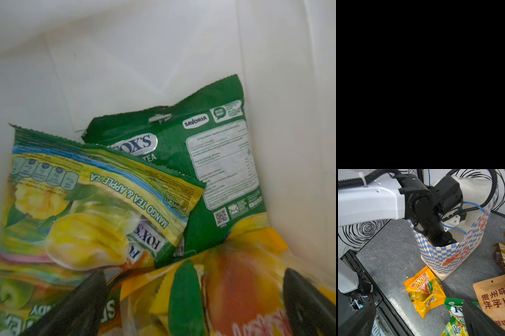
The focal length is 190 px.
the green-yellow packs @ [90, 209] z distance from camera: 13 cm
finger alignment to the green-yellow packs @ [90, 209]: Left by 7 cm, up by 1 cm
